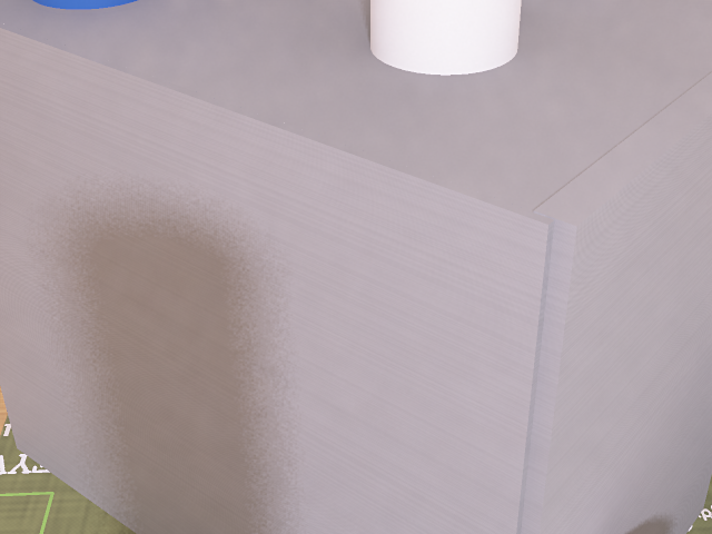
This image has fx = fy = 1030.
**Check if point (x=188, y=188) is closer to camera than point (x=689, y=424).**
yes

**Could you estimate how far point (x=562, y=288) is from the camera? Report lengths in cm.**
Point (x=562, y=288) is at a depth of 31.3 cm.

**How far back from the lens is point (x=223, y=124)? Report lengths in cm.**
The estimated depth of point (x=223, y=124) from the camera is 37.7 cm.

**Order point (x=635, y=324) and point (x=121, y=511) by distance to the camera: which is closest?**
Between point (x=635, y=324) and point (x=121, y=511), the lens is nearest to point (x=635, y=324).

